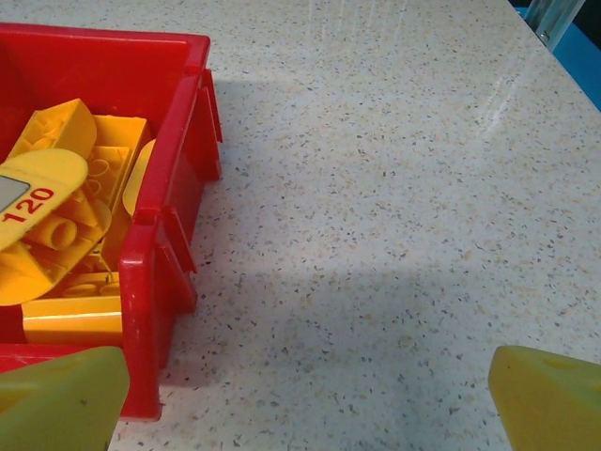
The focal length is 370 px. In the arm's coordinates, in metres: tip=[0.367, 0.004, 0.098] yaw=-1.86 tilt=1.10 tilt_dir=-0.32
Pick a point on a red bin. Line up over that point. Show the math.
Red bin: pixel (169, 188)
Going straight down, the gripper lands at: (295, 424)
Error right in the image ≈ -0.050 m
Error up in the image ≈ 0.067 m
Image right, in the arm's axes = (cos(yaw), sin(yaw)) = (cos(-1.86), sin(-1.86)) = (-0.285, -0.958)
Image up, in the arm's axes = (-sin(yaw), cos(yaw)) = (0.958, -0.285)
Move = error right × image right + error up × image up = -0.050 × (-0.285, -0.958) + 0.067 × (0.958, -0.285) = (0.078, 0.029) m
Target = tip + move = (0.367, 0.004) + (0.078, 0.029) = (0.445, 0.033) m
Distance to move = √(0.078² + 0.029²) = 0.083 m
Lined up before the move (within 0.02 m)? 0.083 ≥ 0.02, so no
